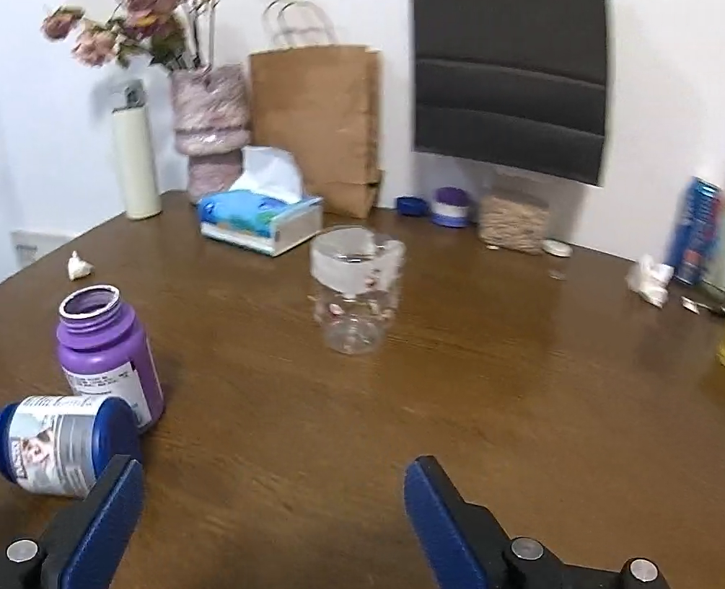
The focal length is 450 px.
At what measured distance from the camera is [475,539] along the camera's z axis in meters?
0.08

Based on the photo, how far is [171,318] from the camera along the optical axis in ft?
1.33

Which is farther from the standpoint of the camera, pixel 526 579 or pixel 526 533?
pixel 526 533

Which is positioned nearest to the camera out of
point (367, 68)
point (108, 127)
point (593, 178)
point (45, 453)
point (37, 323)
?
point (45, 453)

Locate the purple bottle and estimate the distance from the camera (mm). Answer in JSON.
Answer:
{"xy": [109, 358], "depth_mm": 236}

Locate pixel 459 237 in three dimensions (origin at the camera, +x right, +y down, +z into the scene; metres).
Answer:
(0.143, -0.083, 0.633)

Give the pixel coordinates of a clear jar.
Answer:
(358, 293)

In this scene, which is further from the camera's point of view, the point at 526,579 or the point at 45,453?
the point at 45,453

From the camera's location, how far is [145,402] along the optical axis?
0.867ft

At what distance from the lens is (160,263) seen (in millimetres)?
515

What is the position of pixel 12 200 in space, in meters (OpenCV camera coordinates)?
(-1.033, -0.327, 1.017)

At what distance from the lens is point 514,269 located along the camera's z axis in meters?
0.56

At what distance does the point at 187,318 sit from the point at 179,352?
59 millimetres

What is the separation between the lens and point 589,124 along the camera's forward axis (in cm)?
45.7

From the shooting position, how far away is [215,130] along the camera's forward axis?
0.64 metres

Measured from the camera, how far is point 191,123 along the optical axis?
63.0cm

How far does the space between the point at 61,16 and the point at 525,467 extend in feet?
2.96

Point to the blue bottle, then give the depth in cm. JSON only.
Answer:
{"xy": [62, 445], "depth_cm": 18.9}

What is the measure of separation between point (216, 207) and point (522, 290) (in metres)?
0.40

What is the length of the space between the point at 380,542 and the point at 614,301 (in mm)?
440
